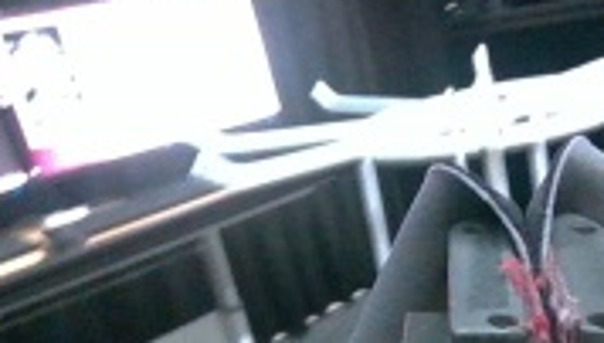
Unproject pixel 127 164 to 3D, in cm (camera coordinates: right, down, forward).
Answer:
(-41.4, -1.0, 194.0)

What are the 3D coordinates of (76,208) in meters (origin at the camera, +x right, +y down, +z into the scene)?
(-0.498, 0.091, 1.805)

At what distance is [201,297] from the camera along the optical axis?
7.926ft

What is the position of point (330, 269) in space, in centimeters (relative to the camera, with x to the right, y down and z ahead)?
(11.4, 37.1, 278.8)

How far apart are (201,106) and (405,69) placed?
52.7cm

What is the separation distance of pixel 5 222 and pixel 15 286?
2.107ft

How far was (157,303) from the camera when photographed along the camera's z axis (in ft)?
7.62

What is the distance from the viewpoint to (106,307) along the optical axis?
222.4 cm

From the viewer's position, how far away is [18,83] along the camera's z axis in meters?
1.71

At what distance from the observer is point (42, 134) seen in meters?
1.72

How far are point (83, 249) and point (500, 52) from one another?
0.99m

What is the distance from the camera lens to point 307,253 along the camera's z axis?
272.2 cm

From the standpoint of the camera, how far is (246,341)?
1.99 metres

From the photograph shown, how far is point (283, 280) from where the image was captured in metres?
2.65

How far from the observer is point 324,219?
2.76 metres
